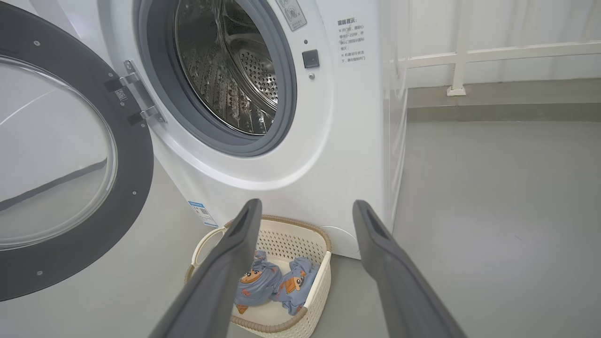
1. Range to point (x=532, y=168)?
About 67.3cm from the camera.
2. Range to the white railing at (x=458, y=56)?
About 95.8cm from the camera.
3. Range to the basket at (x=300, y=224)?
About 53.4cm from the camera.
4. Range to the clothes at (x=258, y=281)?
About 50.6cm from the camera.
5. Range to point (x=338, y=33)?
About 27.1cm from the camera.
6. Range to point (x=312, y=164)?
About 41.7cm from the camera.
